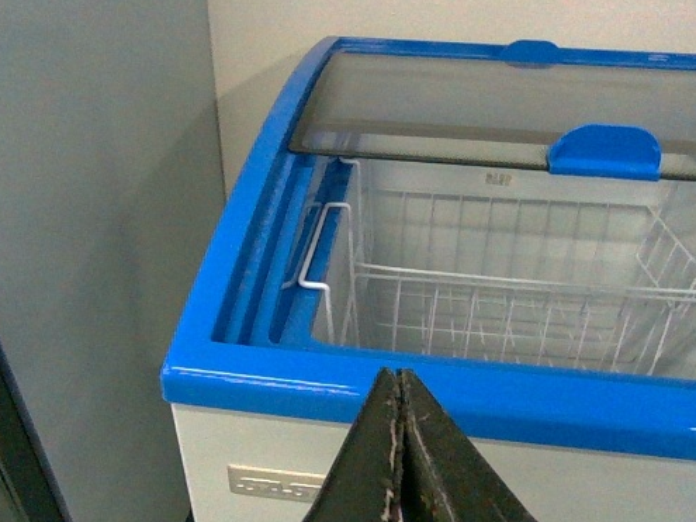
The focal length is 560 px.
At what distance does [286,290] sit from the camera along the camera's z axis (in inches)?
15.05

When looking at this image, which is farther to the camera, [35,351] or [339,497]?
[35,351]

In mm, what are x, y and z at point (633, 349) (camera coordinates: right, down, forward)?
(364, 113, 713)

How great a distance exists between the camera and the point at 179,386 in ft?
0.930

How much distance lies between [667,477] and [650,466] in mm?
13

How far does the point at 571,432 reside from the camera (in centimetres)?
26.6

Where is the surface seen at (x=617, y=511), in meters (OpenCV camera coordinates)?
(0.147, 0.136, 0.302)

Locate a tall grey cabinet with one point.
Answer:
(35, 206)

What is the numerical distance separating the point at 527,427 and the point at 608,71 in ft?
1.876

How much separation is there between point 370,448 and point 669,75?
749 millimetres

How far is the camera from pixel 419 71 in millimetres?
687

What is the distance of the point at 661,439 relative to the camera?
0.866 ft

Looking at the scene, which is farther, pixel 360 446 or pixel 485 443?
pixel 485 443

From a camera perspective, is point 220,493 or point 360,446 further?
point 220,493

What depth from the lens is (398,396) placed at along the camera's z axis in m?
0.088

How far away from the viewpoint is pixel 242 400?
0.936 ft

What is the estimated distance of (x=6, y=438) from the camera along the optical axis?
46.0 cm

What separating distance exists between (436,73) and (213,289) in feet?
1.546
